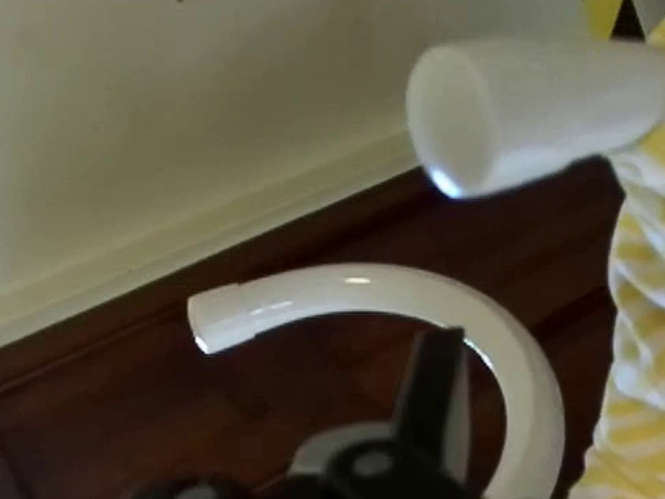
closer: the point at (164, 419) or the point at (207, 39) = the point at (164, 419)
spatial distance the point at (103, 246) to the point at (638, 222) = 147 centimetres
the point at (638, 222) vs the point at (506, 142) farther = the point at (638, 222)
depth to the point at (193, 398) = 134 centimetres
the point at (103, 246) observed depth = 160 centimetres
camera range to the point at (252, 91) = 160 centimetres
